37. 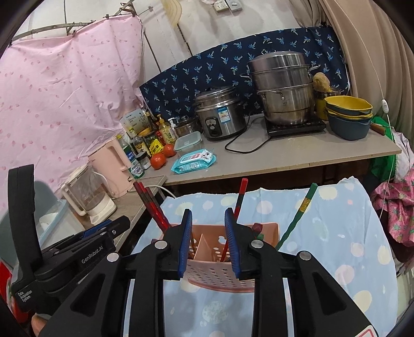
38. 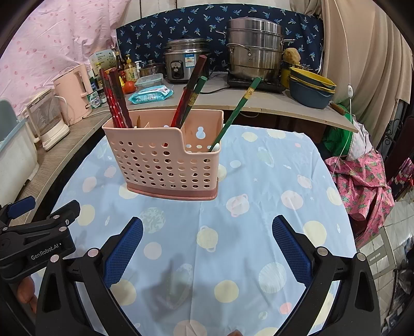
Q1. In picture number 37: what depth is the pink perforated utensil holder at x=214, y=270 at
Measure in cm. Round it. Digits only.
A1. 20

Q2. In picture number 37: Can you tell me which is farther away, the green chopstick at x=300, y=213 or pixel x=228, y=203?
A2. pixel x=228, y=203

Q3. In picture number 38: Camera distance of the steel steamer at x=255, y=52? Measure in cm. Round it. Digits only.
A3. 52

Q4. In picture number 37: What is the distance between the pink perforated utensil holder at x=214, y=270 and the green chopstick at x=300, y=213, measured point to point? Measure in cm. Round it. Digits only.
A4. 14

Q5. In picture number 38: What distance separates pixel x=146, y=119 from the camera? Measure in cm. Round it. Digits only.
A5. 25

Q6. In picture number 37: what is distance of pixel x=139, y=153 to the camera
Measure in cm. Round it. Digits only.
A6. 90

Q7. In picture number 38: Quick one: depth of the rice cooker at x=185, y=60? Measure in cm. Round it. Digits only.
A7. 66

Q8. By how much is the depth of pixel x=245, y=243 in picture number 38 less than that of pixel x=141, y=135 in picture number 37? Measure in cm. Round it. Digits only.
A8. 79

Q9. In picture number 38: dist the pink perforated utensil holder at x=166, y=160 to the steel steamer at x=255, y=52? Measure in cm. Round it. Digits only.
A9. 64

